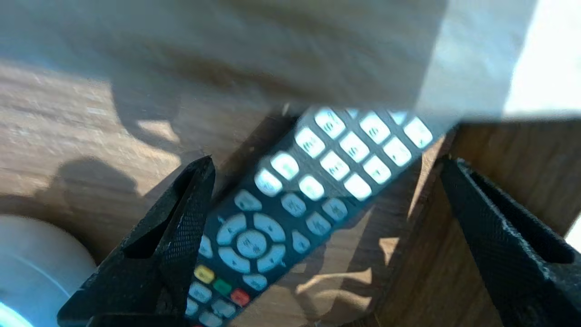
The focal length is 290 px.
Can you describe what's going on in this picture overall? A dark remote control with pale buttons lies on a wood-grain surface, between two black gripper fingers. A rounded white object sits at the lower left, and a blurry pale bar crosses the top of the view. Strong light casts clear shadows over the surface.
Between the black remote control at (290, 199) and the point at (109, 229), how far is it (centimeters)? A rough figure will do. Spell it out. nine centimetres
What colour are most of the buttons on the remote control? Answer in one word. White
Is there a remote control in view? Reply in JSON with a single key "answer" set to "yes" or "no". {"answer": "yes"}
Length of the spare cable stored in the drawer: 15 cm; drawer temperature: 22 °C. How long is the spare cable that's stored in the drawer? The spare cable is 15 cm long.
